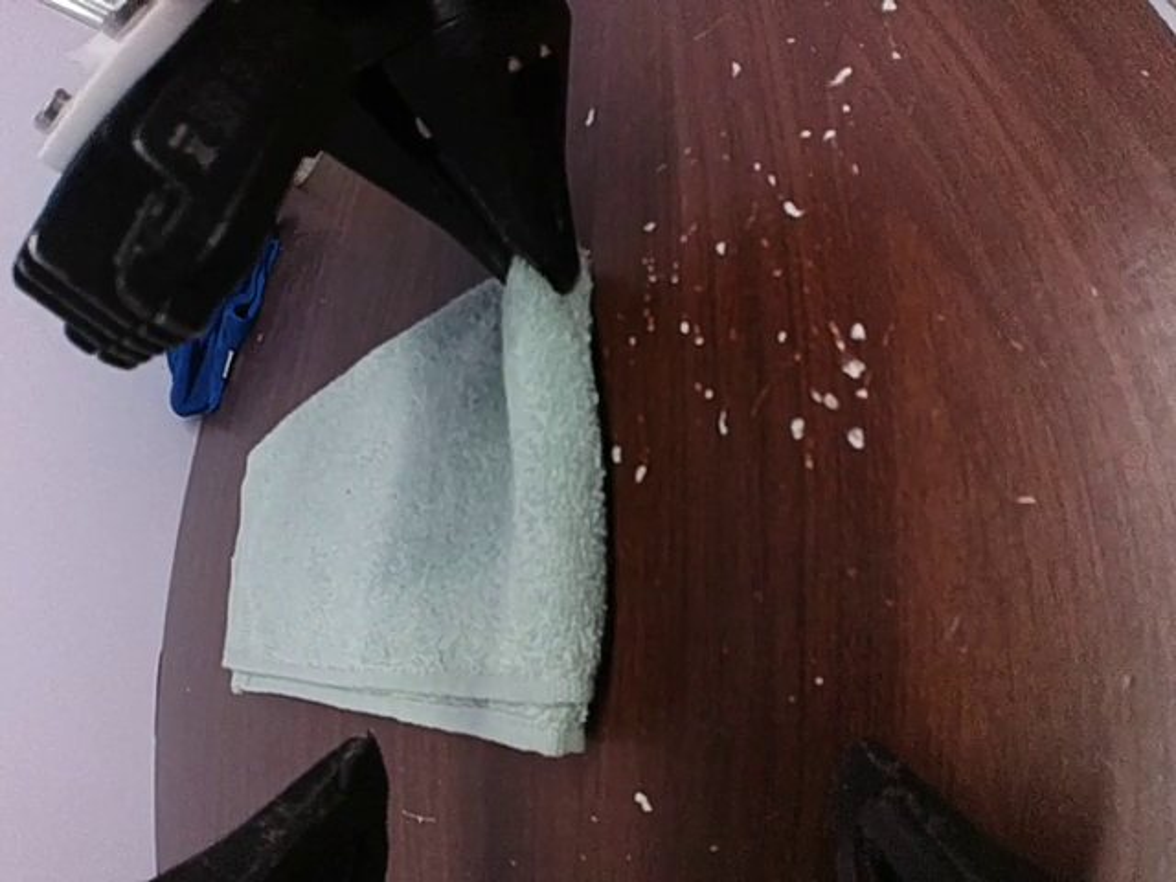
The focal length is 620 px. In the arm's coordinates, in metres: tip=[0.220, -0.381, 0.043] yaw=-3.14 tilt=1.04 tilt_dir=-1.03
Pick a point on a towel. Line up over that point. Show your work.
Towel: pixel (418, 561)
Where the gripper would land: (708, 765)
Gap right in the image: about -0.098 m
Gap up in the image: about 0.056 m
Image right, in the arm's axes = (cos(yaw), sin(yaw)) = (cos(-3.14), sin(-3.14)) = (-1.000, -0.002)
Image up, in the arm's axes = (-sin(yaw), cos(yaw)) = (0.002, -1.000)
Move = gap right * image right + gap up * image up = -0.098 * (-1.000, -0.002) + 0.056 * (0.002, -1.000) = (0.098, -0.056) m
Goal = tip + move = (0.220, -0.381) + (0.098, -0.056) = (0.318, -0.437) m
Distance to move = sqrt(0.098^2 + (-0.056)^2) = 0.113 m
Lined up before the move (within 0.02 m)? 0.113 >= 0.02, so no
